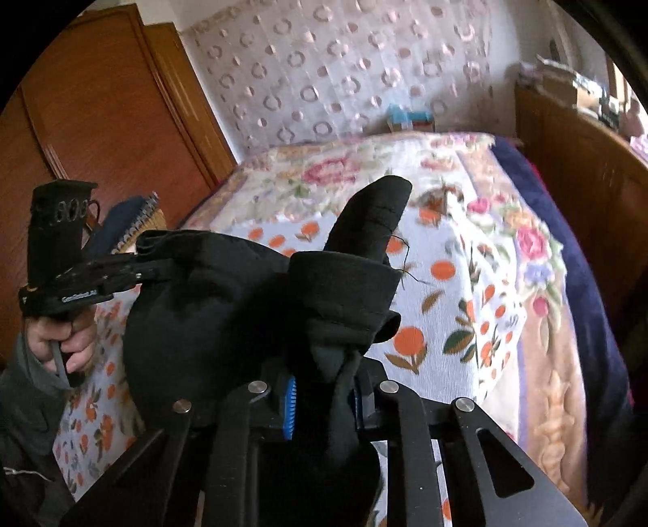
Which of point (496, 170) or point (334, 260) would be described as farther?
point (496, 170)

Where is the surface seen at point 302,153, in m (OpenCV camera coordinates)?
(-0.100, -0.634, 1.177)

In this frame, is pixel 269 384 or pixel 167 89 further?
pixel 167 89

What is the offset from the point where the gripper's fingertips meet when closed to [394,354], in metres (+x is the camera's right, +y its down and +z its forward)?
(0.046, 0.013, 0.027)

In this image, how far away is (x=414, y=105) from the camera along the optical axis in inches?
53.22

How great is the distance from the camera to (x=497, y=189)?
0.613 m

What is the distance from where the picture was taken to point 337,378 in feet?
0.284

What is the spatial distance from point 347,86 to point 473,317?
5.975ft

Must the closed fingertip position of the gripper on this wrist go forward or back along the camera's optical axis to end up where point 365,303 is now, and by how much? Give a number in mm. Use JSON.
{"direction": "back", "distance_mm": 40}

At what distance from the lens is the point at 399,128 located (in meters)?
1.359

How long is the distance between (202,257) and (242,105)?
6.798 feet

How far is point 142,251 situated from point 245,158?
2.190 m

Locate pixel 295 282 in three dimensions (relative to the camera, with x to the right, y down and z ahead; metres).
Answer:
(-0.010, 0.002, 0.098)

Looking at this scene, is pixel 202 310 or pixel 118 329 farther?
pixel 118 329

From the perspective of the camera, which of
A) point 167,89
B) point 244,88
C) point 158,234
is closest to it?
point 158,234

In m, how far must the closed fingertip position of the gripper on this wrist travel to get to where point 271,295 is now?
0.049

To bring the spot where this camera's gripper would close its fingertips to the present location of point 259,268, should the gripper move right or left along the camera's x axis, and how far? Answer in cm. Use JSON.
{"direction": "left", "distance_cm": 4.3}

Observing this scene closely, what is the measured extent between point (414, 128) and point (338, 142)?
1.840 ft

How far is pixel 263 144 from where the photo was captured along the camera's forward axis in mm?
1895

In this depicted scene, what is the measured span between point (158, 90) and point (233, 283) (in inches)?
51.38

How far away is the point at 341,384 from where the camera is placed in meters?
0.083

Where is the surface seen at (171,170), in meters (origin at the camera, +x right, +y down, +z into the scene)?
(-0.706, -0.502, 0.956)

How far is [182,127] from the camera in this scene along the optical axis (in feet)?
3.129

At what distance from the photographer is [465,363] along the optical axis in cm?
13.2

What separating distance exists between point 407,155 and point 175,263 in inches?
37.49

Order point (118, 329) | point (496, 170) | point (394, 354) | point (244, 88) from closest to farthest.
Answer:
point (394, 354)
point (118, 329)
point (496, 170)
point (244, 88)

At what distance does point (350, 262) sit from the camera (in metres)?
0.089
